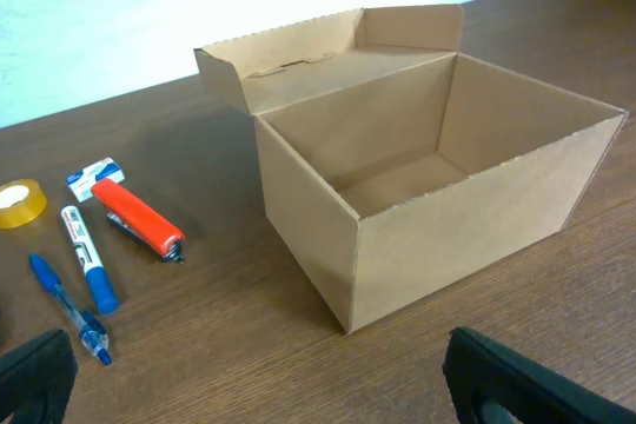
What's the fingertip-to-target distance if the target is the box at pixel 430,153, in inches? Roughly is fine. Say it as you would aloud.
Answer:
fourteen inches
8 inches forward along the gripper axis — would that still leave it short of the blue pen at pixel 92,333?
Answer:
no
how much distance between gripper fingers and the yellow tape roll at pixel 13,205
(in inches) Roughly is fine. Say it as you would aloud.
Answer:
fourteen inches
